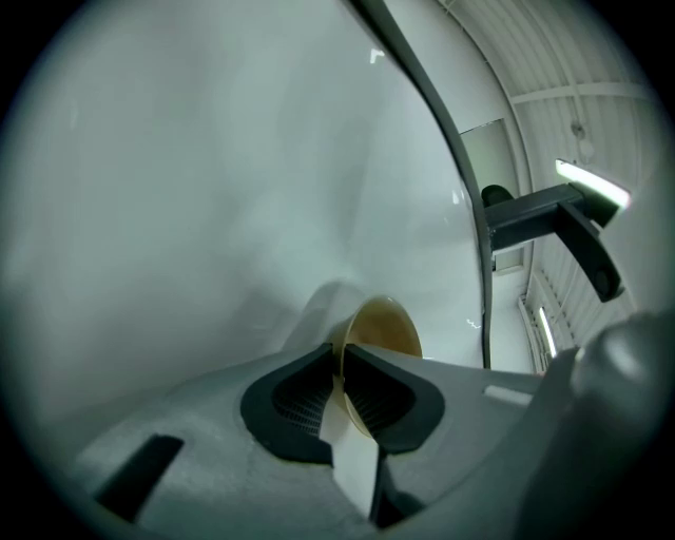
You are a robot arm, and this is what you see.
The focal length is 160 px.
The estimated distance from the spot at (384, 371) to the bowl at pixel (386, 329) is 8.6 centimeters.
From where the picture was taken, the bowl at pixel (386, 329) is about 14.7 centimeters away.
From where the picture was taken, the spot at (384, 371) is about 6.6 centimeters away.
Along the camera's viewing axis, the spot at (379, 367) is 7.0 centimeters out.
